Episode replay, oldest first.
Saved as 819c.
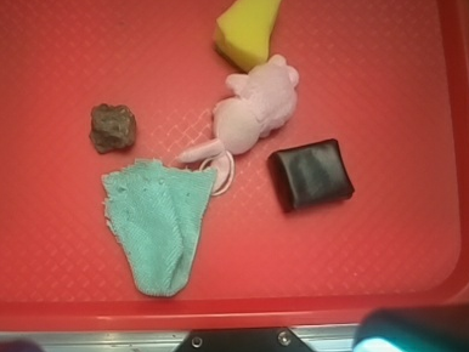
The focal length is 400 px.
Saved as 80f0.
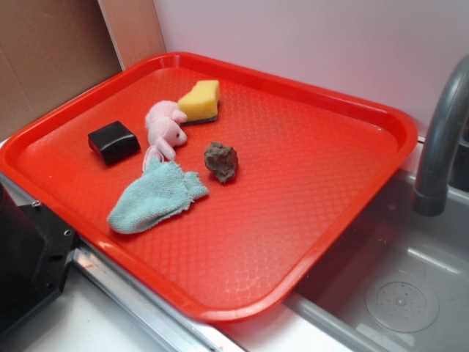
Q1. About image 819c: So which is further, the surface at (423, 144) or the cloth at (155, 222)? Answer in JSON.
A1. {"estimate": "surface at (423, 144)"}

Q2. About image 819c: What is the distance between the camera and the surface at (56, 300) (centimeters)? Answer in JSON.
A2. {"estimate_cm": 26.3}

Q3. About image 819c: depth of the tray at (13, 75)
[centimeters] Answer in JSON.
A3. {"estimate_cm": 28.9}

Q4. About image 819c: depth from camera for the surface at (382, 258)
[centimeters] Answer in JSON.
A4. {"estimate_cm": 28.8}

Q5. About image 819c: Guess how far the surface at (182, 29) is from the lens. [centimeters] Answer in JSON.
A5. {"estimate_cm": 30.6}

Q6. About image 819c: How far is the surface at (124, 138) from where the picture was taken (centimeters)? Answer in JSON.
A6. {"estimate_cm": 26.8}

